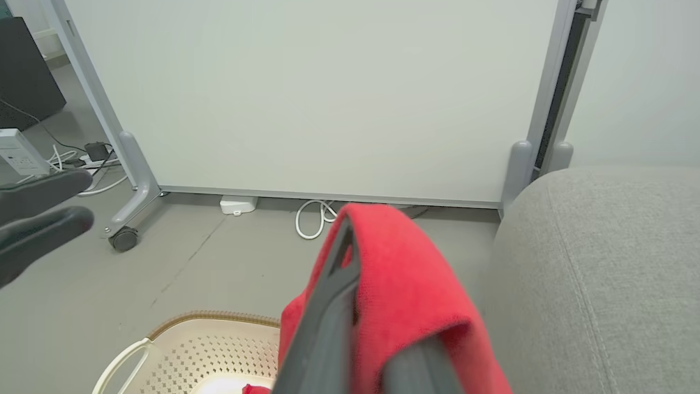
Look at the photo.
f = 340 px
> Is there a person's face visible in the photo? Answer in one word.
No
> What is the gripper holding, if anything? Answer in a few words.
A red cloth
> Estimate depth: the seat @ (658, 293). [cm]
24.1 centimeters
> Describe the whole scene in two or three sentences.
A gripper holds a red cloth in an indoor room with a grey floor, near a cream-coloured basket with holes in its sides. Behind it stands a large white board on a wheeled frame, with white cables on the floor around it. A piece of grey upholstered furniture fills the right side.
